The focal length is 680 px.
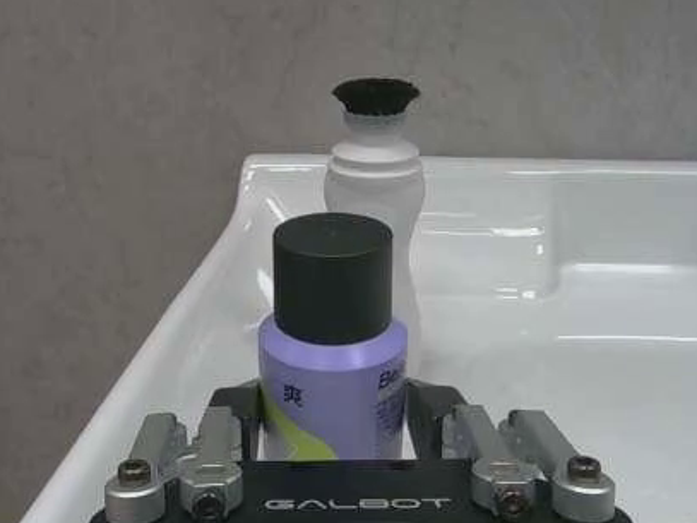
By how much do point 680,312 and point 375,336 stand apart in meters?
0.304

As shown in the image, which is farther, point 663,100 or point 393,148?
point 663,100

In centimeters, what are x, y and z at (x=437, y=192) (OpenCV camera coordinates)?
(6.0, -4.7, 46.1)

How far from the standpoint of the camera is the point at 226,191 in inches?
19.65

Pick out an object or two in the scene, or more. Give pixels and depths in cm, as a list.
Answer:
- black cap (333,282): 17.5 cm

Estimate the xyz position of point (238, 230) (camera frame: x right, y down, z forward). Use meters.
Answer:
(-0.069, -0.020, 0.415)

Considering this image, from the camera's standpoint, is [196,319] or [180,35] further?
[180,35]

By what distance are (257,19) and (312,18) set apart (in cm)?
3.8

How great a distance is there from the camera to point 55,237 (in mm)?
523

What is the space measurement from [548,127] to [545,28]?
0.066m

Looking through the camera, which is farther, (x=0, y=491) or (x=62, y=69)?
(x=0, y=491)

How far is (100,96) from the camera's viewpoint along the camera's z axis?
0.477 m

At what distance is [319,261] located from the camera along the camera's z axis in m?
0.173

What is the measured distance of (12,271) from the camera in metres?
0.538

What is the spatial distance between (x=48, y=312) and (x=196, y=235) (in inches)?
6.05

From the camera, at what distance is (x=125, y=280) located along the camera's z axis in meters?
0.535

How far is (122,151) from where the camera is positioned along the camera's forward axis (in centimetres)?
49.2

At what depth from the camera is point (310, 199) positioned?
18.13 inches
